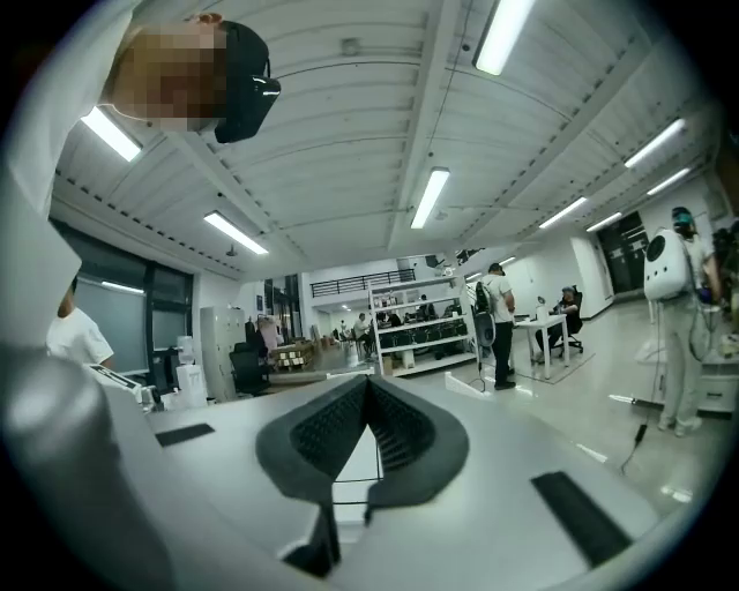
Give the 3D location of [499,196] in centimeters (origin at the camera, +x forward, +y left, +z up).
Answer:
(241.1, -225.2, 166.2)

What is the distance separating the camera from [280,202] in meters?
2.003

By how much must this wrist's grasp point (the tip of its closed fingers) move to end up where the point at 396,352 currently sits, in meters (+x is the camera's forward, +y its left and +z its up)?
(3.488, -0.563, -1.259)

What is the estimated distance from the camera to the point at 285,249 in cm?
290.3

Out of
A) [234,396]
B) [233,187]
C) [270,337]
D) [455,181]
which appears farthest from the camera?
[270,337]

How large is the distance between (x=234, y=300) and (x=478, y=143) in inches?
212.28

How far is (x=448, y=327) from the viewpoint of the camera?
3.360m

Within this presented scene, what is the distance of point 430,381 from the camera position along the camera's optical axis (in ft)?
8.939

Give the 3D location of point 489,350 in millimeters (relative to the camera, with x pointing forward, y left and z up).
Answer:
(3299, -2607, -1297)

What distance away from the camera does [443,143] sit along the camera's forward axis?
144.8 centimetres

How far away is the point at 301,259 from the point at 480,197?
364.5 centimetres

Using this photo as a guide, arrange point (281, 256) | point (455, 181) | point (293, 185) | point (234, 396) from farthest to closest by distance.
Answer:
point (281, 256)
point (234, 396)
point (455, 181)
point (293, 185)

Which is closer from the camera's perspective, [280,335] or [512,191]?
[512,191]

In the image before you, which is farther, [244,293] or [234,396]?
[244,293]

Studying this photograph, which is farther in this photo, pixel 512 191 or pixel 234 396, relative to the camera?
pixel 234 396

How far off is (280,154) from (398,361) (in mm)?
3885

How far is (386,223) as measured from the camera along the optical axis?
9.908 feet

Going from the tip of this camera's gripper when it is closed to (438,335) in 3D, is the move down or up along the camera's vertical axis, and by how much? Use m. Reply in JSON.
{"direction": "down", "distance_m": 0.825}

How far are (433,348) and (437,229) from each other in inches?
103.57

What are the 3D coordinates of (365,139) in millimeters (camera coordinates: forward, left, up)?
(1363, 51, 1476)

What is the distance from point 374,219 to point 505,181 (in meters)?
2.225

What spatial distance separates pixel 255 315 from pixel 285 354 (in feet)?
4.884

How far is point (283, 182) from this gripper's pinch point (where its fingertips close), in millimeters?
2298

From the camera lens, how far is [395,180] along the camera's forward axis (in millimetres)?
1999

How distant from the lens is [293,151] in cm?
134.7

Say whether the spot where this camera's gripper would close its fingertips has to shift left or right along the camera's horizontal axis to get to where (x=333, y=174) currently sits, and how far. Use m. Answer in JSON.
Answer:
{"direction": "left", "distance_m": 0.426}

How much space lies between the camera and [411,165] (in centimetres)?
156.5
